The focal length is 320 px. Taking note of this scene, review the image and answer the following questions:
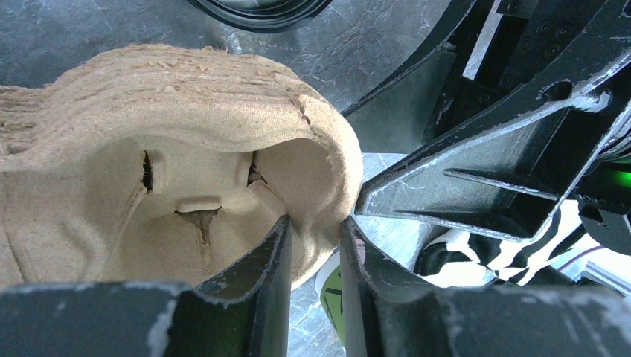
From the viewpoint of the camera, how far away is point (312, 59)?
7.45 inches

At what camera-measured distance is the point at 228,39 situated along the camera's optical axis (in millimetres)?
161

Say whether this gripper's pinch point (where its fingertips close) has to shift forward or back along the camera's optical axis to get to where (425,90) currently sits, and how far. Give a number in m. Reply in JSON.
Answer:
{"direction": "forward", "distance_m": 0.019}

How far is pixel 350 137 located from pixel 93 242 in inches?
3.63

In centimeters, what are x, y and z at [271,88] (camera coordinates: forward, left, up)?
(10.0, 1.5, 2.8)

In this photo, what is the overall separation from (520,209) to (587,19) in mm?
76

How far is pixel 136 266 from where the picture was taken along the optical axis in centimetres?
13.3

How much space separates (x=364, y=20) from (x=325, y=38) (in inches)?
1.14

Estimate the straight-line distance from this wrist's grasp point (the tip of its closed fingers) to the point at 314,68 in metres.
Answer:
0.096

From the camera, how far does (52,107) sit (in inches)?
3.55

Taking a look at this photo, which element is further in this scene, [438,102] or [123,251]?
[438,102]

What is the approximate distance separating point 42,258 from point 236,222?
7.7cm

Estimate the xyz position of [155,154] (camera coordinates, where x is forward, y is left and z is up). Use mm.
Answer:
(140, 72, 11)

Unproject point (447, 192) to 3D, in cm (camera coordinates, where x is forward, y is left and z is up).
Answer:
(13.1, -5.2, -0.5)

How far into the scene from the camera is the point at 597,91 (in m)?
0.109

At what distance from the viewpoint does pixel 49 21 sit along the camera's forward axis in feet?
0.413

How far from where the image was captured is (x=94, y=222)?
0.344 feet

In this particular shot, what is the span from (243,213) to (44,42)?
108 mm

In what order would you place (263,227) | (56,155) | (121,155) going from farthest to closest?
(263,227) → (121,155) → (56,155)

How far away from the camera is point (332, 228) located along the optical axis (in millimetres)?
125

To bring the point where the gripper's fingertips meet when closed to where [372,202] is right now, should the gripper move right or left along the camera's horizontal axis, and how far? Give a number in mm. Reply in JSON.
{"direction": "right", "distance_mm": 22}

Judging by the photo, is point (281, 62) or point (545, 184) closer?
point (545, 184)

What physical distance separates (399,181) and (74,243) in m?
0.111

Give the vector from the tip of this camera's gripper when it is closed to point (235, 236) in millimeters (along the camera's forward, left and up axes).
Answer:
(8, 40, -10)

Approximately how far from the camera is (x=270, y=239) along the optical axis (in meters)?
0.106

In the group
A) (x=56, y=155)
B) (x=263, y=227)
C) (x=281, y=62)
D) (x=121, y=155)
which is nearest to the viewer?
(x=56, y=155)
